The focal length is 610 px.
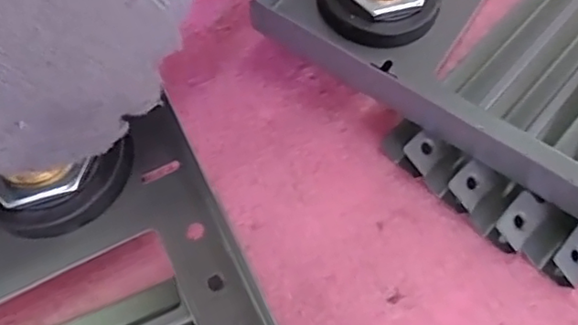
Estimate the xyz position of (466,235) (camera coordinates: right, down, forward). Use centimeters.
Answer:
(5.0, 2.0, 17.0)

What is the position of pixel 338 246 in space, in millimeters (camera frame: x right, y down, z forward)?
(15, 22, 172)

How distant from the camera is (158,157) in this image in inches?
6.71

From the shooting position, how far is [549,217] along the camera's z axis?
163mm

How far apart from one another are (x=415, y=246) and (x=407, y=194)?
1.5 cm

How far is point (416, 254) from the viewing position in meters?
0.169

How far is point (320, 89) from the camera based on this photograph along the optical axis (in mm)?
193

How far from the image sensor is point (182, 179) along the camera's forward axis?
0.166 m

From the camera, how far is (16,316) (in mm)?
169

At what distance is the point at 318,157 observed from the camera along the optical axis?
0.600 feet

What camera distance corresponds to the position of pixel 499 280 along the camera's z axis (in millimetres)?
164

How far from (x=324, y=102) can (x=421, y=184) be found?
0.040 metres

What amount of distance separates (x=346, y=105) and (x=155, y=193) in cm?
6.3

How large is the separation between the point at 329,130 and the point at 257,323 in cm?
6.4

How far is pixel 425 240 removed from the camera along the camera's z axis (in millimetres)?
171

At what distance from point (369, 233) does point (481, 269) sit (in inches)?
1.27

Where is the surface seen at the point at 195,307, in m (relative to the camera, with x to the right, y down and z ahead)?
(-0.021, 0.033, 0.153)
